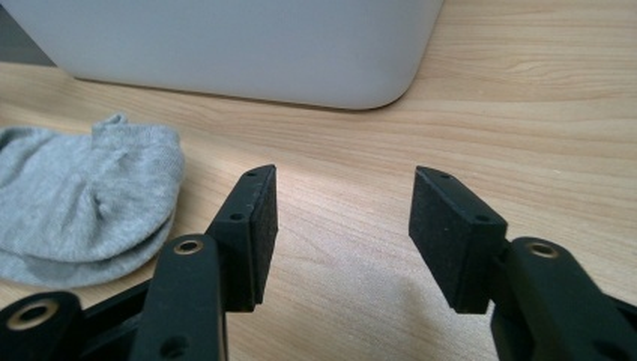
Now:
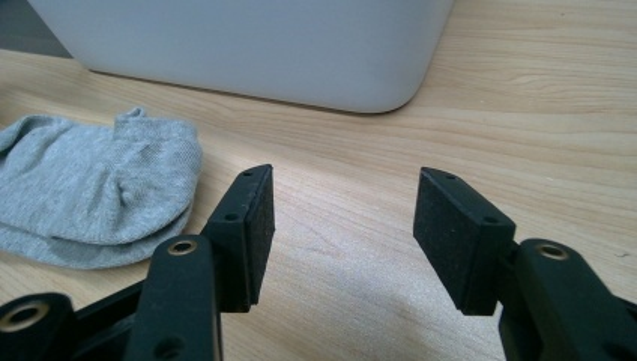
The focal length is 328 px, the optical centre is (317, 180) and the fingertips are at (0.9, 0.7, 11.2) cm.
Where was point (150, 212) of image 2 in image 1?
[129, 225]
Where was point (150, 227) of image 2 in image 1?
[129, 241]
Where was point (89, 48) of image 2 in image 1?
[73, 55]
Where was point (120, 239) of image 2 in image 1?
[96, 256]
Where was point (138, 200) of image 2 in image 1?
[116, 213]
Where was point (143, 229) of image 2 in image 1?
[121, 243]
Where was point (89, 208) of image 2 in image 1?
[63, 223]
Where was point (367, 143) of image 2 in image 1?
[360, 141]
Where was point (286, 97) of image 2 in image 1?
[274, 96]
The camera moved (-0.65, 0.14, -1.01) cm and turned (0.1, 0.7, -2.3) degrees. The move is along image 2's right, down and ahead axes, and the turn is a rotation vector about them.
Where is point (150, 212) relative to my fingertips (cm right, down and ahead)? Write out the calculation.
Match in image 1: (129, 225)
Lens distortion: small
With the camera's turn undone = (129, 225) rotated by (-0.1, -0.7, 2.3) degrees = (122, 218)
Disparity in x = 122 - 150 = -28 px
Pixels from centre = 122 - 317 = -195 px
Depth = (focal length * move right - pixels from centre * move ahead) / disparity = (328 * (-0.65) - (-195) * (-1.01)) / (-28) = (-213.2 - 196.95) / (-28) = -410.15 / (-28) = 14.6 cm
Right of the camera = (x - centre x) * depth / focal length = (150 - 317) * 14.6 / 328 = -7.4 cm
Down from the camera = (y - centre y) * depth / focal length = (212 - 180) * 14.6 / 328 = 1.4 cm
Offset = (right, down, depth) - fingertips = (-7.4, 1.4, 14.6) - (0.9, 0.7, 11.2) = (-8.3, 0.7, 3.4) cm
Would closing now pinch that exact spot? no
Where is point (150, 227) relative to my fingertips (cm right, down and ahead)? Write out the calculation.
Match in image 1: (129, 241)
Lens distortion: small
With the camera's turn undone = (129, 241) rotated by (-0.1, -0.7, 2.3) degrees = (121, 234)
Disparity in x = 121 - 150 = -29 px
Pixels from centre = 121 - 317 = -196 px
Depth = (focal length * move right - pixels from centre * move ahead) / disparity = (328 * (-0.65) - (-196) * (-1.01)) / (-29) = (-213.2 - 197.96) / (-29) = -411.16 / (-29) = 14.2 cm
Right of the camera = (x - centre x) * depth / focal length = (150 - 317) * 14.2 / 328 = -7.2 cm
Down from the camera = (y - centre y) * depth / focal length = (227 - 180) * 14.2 / 328 = 2.0 cm
Offset = (right, down, depth) - fingertips = (-7.2, 2.0, 14.2) - (0.9, 0.7, 11.2) = (-8.1, 1.3, 3.0) cm
Would closing now pinch that exact spot? no
